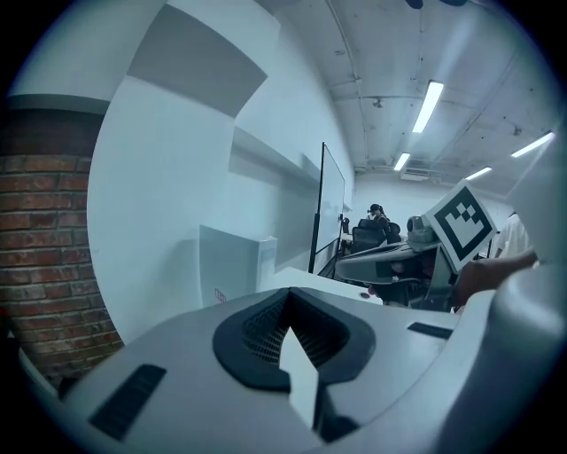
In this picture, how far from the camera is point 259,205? Roughly 87cm
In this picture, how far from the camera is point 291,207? Roughly 124cm
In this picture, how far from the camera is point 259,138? Roughly 58cm
